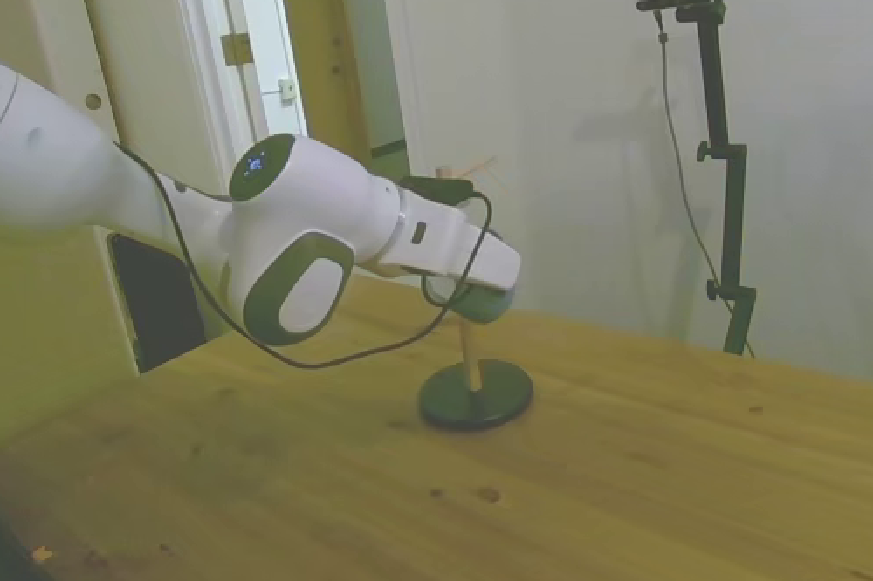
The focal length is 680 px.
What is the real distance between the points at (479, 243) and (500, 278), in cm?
4.2
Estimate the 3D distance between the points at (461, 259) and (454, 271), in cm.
1.3
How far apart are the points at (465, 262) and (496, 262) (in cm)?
3.4
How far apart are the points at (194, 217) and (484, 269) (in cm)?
27.1
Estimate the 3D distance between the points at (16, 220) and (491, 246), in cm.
37.3
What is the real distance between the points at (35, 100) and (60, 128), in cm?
2.2
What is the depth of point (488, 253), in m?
0.631
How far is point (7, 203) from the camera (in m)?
0.417
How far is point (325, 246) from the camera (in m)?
0.570
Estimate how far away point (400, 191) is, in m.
0.641
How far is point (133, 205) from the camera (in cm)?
57.7
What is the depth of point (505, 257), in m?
0.645
